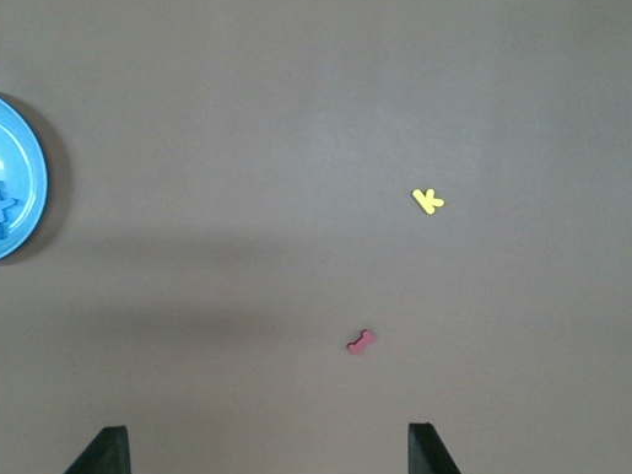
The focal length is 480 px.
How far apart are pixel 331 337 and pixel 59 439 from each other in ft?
1.18

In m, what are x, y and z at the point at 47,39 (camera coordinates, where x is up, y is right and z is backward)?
(0.219, -0.299, -0.524)

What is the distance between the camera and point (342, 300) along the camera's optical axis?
561 millimetres

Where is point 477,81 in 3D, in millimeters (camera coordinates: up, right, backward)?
(175, 182, -548)

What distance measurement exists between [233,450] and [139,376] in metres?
0.15

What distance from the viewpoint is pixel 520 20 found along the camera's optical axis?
1.788ft

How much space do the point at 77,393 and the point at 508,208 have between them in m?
0.56

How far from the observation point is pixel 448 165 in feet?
1.82

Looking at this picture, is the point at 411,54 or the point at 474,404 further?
the point at 474,404

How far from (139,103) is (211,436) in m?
0.40

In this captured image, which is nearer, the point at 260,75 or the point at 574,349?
the point at 260,75

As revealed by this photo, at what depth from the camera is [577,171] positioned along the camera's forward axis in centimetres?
56.1

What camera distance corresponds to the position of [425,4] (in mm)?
539

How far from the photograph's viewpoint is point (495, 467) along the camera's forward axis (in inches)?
23.09

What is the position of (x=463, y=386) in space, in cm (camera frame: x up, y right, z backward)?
(-18.2, 17.9, -57.6)

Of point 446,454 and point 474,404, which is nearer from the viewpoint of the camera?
point 446,454

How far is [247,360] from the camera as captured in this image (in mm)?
562

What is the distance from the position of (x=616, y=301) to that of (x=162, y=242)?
1.789ft

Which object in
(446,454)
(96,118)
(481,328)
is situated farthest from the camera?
(481,328)

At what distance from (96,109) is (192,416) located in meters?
0.38

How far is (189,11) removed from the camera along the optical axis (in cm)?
52.8

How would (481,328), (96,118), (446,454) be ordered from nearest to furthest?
1. (446,454)
2. (96,118)
3. (481,328)

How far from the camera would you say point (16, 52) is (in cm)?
52.3
